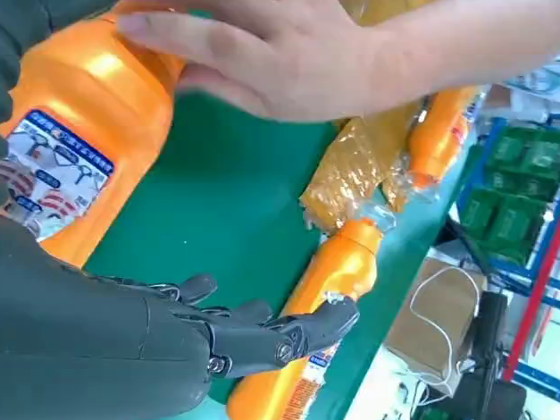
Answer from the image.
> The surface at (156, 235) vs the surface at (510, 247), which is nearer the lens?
The surface at (156, 235)
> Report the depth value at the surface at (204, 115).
30.2 centimeters
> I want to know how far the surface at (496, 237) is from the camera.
231.4 centimeters
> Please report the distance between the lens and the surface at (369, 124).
46.8 centimeters
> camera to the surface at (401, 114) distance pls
52.4 centimeters
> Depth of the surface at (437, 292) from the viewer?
74.8 centimeters
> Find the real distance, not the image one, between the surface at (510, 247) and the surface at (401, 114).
210.1 centimeters
